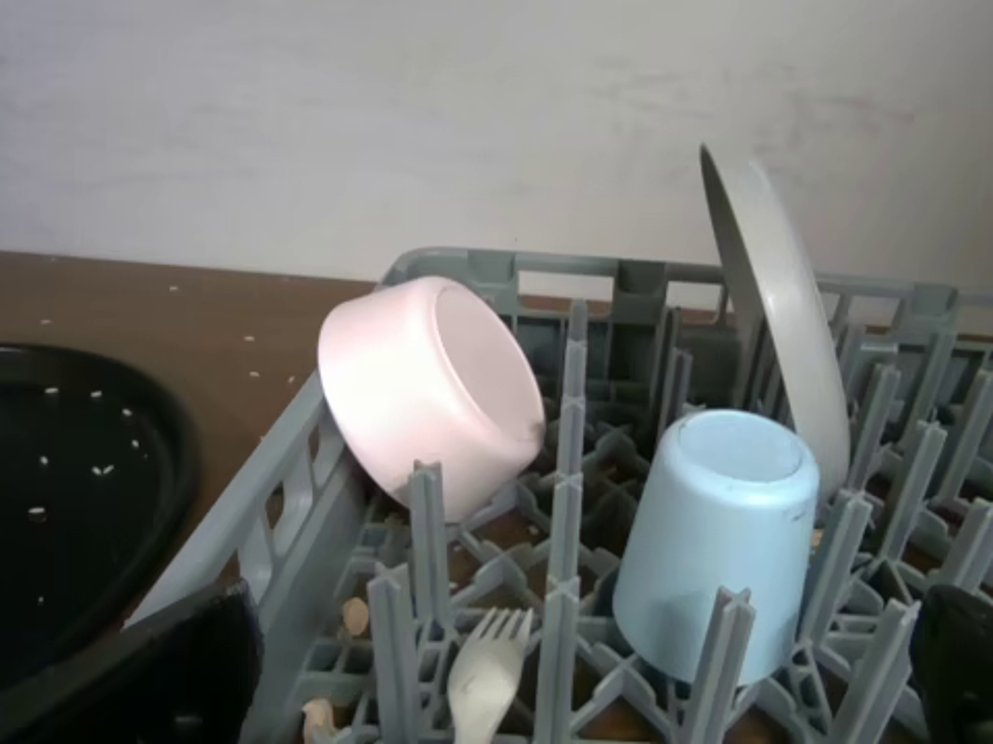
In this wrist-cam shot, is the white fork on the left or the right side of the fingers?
Left.

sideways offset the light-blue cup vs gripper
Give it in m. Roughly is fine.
Right 0.05 meters.

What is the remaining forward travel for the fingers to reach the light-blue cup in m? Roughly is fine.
0.11 meters.

